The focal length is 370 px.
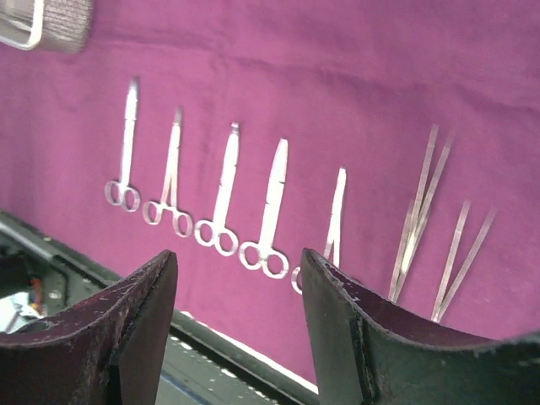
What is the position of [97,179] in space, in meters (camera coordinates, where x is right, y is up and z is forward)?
(-0.223, 0.030, 0.458)

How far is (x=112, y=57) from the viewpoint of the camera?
0.411 metres

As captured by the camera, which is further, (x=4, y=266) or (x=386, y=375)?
(x=4, y=266)

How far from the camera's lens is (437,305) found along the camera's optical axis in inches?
11.73

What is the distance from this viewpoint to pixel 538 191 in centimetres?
25.6

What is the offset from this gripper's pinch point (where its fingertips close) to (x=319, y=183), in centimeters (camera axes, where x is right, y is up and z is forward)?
(5.6, 3.8, 17.7)

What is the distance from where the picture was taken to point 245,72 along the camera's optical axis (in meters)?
0.338

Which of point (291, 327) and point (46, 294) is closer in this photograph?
point (291, 327)

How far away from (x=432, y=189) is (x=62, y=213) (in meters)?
0.474

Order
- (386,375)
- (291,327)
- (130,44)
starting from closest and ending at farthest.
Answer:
(386,375) → (291,327) → (130,44)

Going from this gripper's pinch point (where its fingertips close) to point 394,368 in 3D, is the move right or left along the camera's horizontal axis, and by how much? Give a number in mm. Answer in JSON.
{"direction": "right", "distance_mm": 33}

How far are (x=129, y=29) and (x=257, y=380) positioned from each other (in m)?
0.414

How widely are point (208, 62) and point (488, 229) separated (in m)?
0.281

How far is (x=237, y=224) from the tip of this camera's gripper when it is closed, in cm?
22.5

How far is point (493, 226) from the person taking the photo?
272mm

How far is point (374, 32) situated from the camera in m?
0.284

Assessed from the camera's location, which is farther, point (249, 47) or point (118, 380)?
point (249, 47)

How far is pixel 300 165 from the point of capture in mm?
330

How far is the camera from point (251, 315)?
0.382 meters

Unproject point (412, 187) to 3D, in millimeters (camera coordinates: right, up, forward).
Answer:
(111, 12, 292)

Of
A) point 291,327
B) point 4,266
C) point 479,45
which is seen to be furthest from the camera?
point 4,266

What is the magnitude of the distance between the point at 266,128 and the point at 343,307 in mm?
269

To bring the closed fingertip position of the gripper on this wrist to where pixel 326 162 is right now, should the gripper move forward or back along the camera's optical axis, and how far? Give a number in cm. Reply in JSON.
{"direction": "forward", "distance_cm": 17.1}

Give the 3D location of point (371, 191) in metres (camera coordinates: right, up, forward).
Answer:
(0.083, 0.009, 0.307)

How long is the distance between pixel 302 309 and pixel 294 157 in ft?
0.479

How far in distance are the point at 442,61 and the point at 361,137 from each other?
77 mm

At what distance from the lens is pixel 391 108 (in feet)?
0.948
